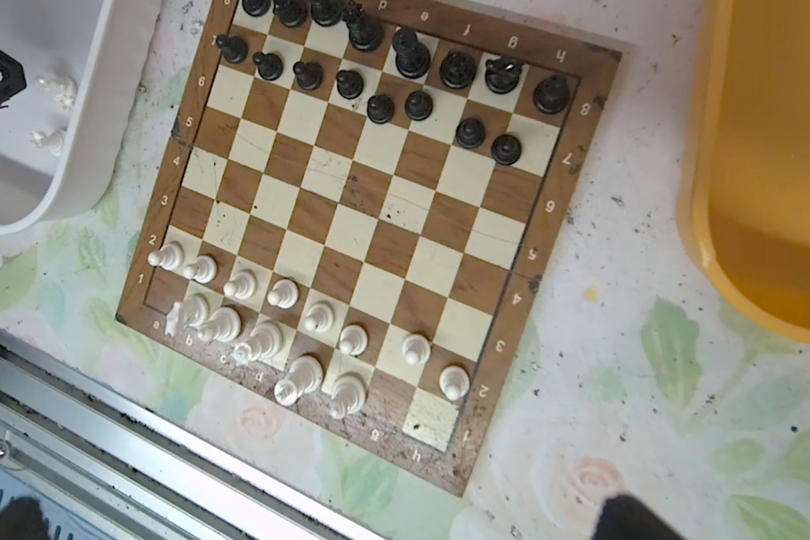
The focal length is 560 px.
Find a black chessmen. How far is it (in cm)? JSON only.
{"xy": [233, 49], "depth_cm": 34.3}
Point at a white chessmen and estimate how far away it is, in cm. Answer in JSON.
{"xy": [300, 381], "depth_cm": 32.7}
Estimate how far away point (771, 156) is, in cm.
28.3
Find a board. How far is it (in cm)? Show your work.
Pixel: (407, 231)
Edge pixels: (166, 148), (543, 274)
Size in the image = sqrt((543 - 166)**2 + (274 - 148)**2) = 397 px
Physical size ~ 23.9 cm
Depth = focal length * physical size / size in the image = 560 * 23.9 / 397 = 33.7 cm
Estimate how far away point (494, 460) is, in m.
0.32
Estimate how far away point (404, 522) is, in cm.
33.4
